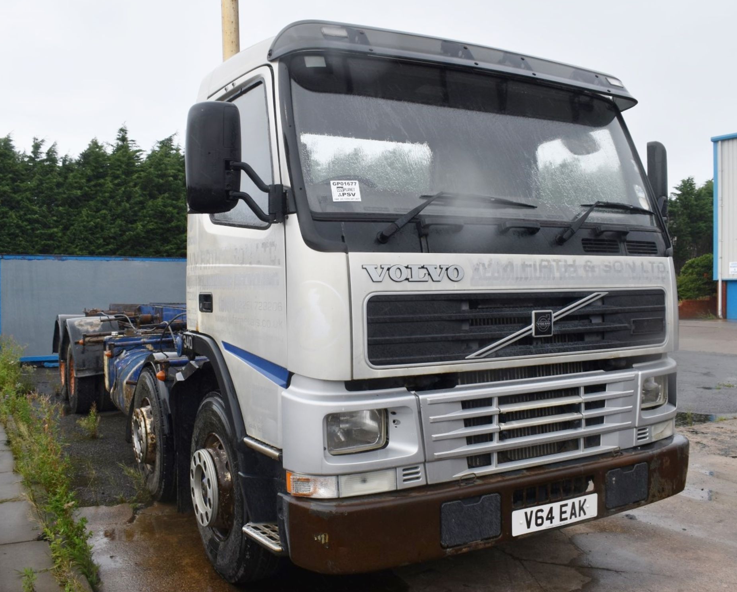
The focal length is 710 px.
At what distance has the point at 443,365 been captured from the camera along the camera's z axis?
2989 mm

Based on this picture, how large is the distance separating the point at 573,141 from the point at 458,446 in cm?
185

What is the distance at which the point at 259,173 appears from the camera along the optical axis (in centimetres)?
330

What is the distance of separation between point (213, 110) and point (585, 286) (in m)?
1.88

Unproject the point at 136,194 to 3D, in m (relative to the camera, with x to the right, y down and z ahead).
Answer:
(-7.37, -3.24, 22.62)

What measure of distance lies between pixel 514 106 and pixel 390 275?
135cm

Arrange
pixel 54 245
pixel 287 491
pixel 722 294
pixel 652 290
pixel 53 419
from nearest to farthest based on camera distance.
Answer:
1. pixel 287 491
2. pixel 652 290
3. pixel 53 419
4. pixel 54 245
5. pixel 722 294

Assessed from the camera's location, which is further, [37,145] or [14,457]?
[37,145]

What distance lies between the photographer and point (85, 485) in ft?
18.0

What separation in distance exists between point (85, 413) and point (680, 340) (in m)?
15.1

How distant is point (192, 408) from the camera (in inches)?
171

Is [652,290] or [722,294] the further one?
[722,294]

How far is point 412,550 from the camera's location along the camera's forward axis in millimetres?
2837

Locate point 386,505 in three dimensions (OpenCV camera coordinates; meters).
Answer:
(0.07, 0.83, 2.80)

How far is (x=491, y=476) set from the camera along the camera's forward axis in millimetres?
3077

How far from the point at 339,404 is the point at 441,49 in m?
1.81

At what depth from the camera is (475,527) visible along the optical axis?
2948mm

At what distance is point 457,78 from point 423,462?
1.86 metres

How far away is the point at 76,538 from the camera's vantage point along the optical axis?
3.68m

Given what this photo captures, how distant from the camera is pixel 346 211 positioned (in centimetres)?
298

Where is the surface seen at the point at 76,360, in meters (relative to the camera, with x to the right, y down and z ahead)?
(-3.27, 0.73, 7.98)

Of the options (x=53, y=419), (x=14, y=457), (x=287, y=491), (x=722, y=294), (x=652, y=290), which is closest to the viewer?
(x=287, y=491)

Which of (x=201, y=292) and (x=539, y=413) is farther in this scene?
(x=201, y=292)
